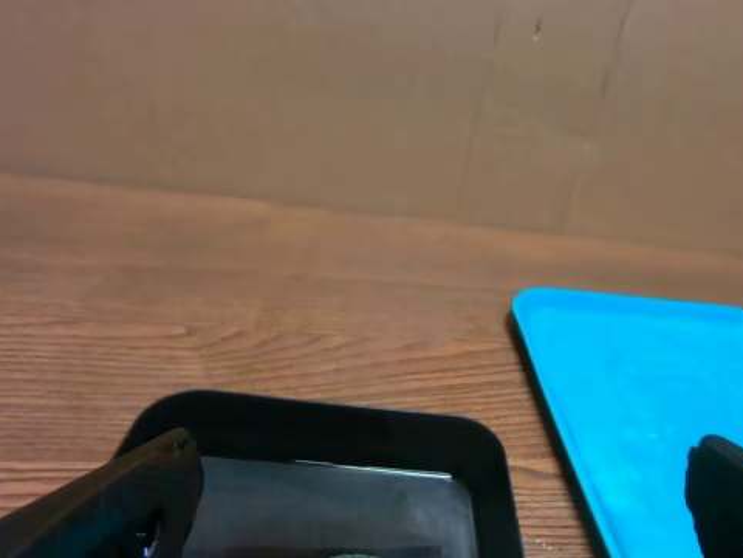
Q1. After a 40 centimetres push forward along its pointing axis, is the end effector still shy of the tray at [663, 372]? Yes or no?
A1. no

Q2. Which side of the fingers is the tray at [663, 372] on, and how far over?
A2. right: 18.5 centimetres

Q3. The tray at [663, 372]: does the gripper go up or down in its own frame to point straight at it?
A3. down

